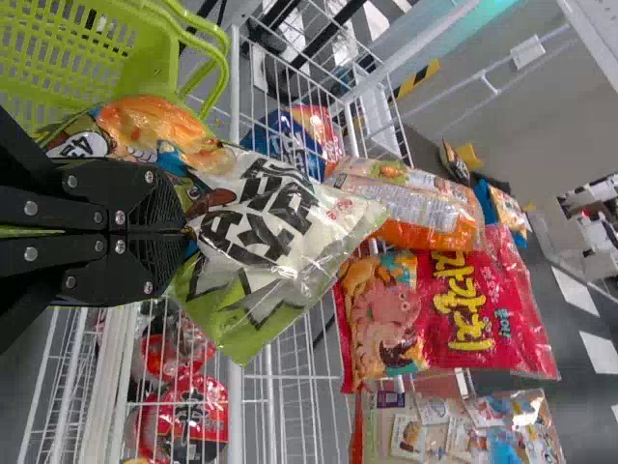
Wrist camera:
The spot at (494, 434) is how far from the camera in cm?
34.5 cm

Please identify which of the spot at (314, 111) and the spot at (588, 322) is nearest the camera.
the spot at (314, 111)

Distance from the spot at (519, 55) to the spot at (521, 408) in cm?
172.7 cm

Depth of the spot at (519, 55) from the viewer in cm?
164.5 cm

Could you estimate how far the spot at (521, 408) is from the camera in cm?
37.5 cm

What's the distance to the spot at (453, 313) from the camera position in cm?
39.8 cm

please estimate depth for the spot at (345, 365)
(Unit: cm)
43.6 cm

